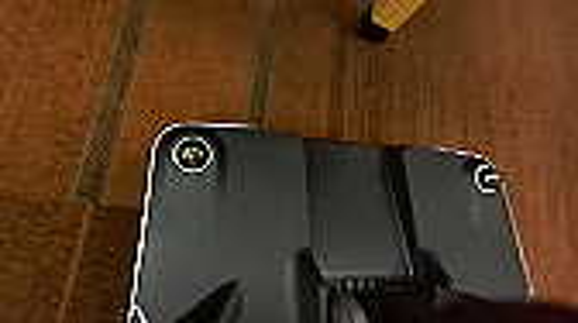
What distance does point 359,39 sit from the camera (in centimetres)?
95.4

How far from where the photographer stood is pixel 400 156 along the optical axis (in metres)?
0.572

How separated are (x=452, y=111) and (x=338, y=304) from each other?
2.794 ft

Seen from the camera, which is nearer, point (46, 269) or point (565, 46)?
point (46, 269)

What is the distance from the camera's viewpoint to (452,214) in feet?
1.829

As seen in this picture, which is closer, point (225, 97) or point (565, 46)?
point (225, 97)

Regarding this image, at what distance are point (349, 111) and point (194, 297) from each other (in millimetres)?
655

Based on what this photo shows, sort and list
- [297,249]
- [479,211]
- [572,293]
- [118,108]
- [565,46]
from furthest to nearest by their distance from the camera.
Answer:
[565,46] > [572,293] > [118,108] > [479,211] > [297,249]

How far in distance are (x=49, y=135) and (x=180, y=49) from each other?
0.348 meters

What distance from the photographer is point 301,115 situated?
0.841 metres

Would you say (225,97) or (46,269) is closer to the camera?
(46,269)

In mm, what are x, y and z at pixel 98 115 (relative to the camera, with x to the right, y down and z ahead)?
(-425, -104, 696)

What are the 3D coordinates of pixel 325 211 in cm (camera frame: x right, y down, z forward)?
(6.0, 8.3, 51.8)

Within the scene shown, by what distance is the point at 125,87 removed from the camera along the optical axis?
0.723 m

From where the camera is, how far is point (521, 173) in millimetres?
1046

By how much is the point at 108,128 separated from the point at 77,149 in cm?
7.5

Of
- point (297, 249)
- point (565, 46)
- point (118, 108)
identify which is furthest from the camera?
point (565, 46)

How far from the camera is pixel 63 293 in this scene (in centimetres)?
60.8

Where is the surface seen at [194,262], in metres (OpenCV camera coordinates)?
(-0.125, 0.135, 0.415)

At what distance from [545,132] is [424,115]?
1.675 feet

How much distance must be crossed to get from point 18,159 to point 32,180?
5.1 centimetres

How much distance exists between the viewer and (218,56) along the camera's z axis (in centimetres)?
80.5

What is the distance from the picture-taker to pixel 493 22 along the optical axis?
115.2 cm
